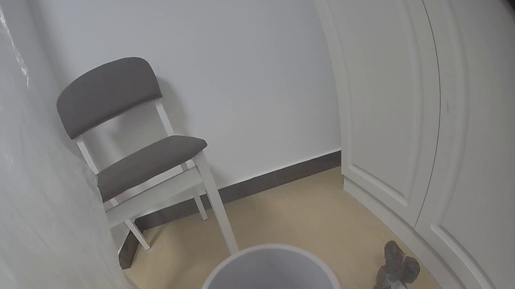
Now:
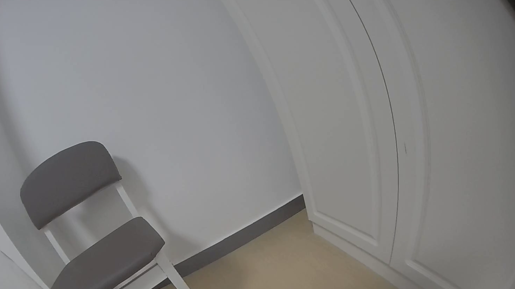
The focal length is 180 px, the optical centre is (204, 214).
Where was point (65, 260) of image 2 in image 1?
[94, 171]
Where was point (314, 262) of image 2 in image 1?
[340, 215]
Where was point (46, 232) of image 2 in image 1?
[79, 142]
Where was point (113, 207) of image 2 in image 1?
[146, 130]
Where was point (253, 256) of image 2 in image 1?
[279, 200]
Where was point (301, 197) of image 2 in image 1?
[338, 153]
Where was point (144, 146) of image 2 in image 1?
[188, 70]
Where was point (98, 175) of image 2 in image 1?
[140, 90]
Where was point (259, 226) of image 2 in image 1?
[290, 173]
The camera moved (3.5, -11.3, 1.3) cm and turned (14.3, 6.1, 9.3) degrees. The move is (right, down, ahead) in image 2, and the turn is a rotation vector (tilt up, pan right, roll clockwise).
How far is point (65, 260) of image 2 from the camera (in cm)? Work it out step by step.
Same point in image 1: (94, 171)
Lens distortion: too large to triangulate
Estimated depth ≈ 58.4 cm
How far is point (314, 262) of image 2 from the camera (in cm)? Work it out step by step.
Same point in image 1: (340, 215)
Lens distortion: too large to triangulate
Estimated depth ≈ 64.0 cm
